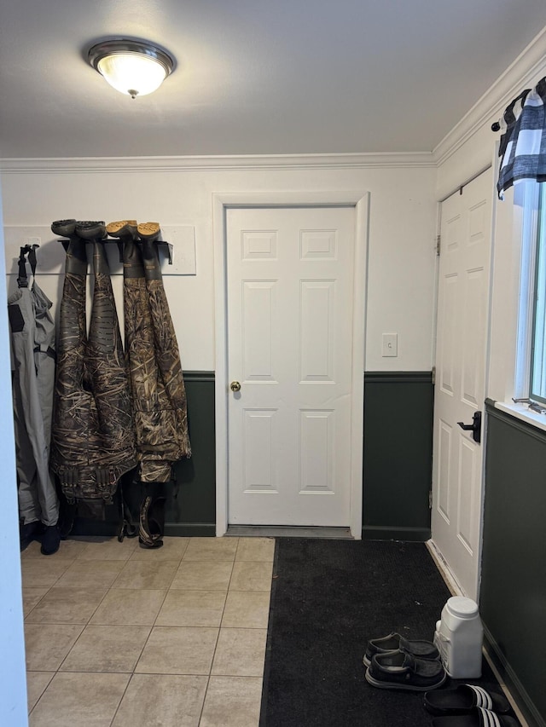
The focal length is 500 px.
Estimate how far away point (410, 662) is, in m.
1.862
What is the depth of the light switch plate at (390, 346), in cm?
291.2
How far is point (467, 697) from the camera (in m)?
1.712
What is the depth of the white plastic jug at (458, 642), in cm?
186.4
